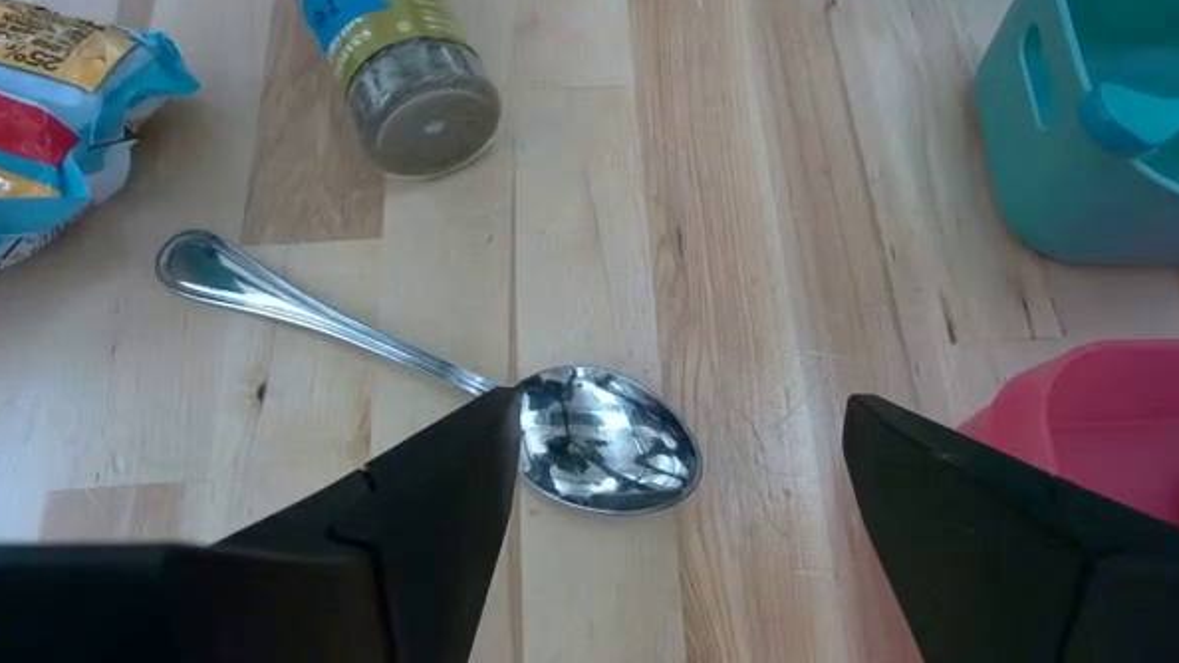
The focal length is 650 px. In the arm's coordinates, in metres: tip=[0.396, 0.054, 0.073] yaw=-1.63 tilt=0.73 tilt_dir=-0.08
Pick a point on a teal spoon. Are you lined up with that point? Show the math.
Teal spoon: at (1130, 118)
Spot straight below the gripper: (661, 468)
Offset right in the picture: about 0.109 m
Offset up in the picture: about 0.075 m
Picture right, in the arm's axes = (cos(yaw), sin(yaw)) = (cos(-1.63), sin(-1.63)) = (-0.059, -0.998)
Picture up, in the arm's axes = (-sin(yaw), cos(yaw)) = (0.998, -0.059)
Move = offset right * picture right + offset up * picture up = 0.109 * (-0.059, -0.998) + 0.075 * (0.998, -0.059) = (0.068, -0.113) m
Target = tip + move = (0.396, 0.054) + (0.068, -0.113) = (0.464, -0.059) m
Length of the move = sqrt(0.068^2 + (-0.113)^2) = 0.132 m
Lined up (within 0.02 m)? 0.132 >= 0.02, so no
